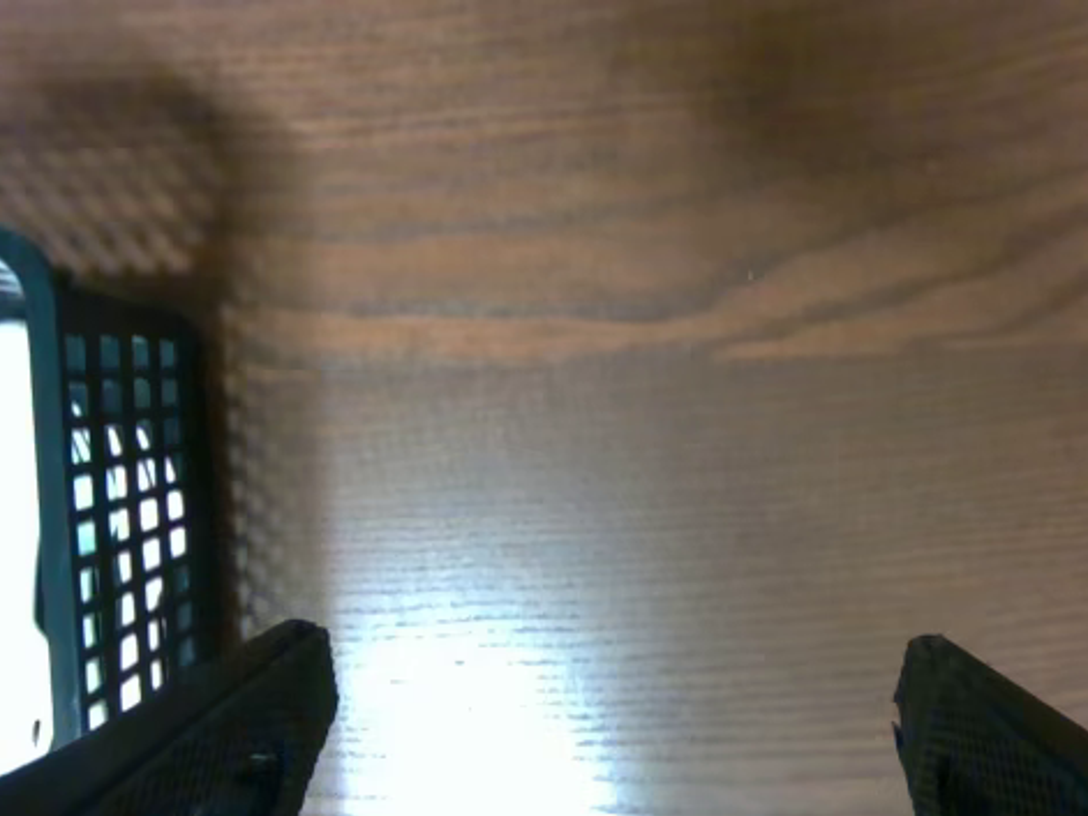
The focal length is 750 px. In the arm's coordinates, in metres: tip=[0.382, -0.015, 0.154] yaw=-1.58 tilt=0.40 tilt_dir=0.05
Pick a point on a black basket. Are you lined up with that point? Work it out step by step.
Black basket: at (125, 567)
Going straight down, the gripper lands at: (623, 499)
Error right in the picture ≈ -0.139 m
Error up in the picture ≈ -0.012 m
Picture right, in the arm's axes = (cos(yaw), sin(yaw)) = (cos(-1.58), sin(-1.58)) = (-0.009, -1.000)
Picture up, in the arm's axes = (-sin(yaw), cos(yaw)) = (1.000, -0.009)
Move = error right · picture right + error up · picture up = -0.139 · (-0.009, -1.000) + (-0.012) · (1.000, -0.009) = (-0.011, 0.139) m
New position = tip + move = (0.382, -0.015) + (-0.011, 0.139) = (0.371, 0.124) m
Length of the move = √((-0.011)² + 0.139²) = 0.139 m
Lined up (within 0.02 m)? 0.139 ≥ 0.02, so no
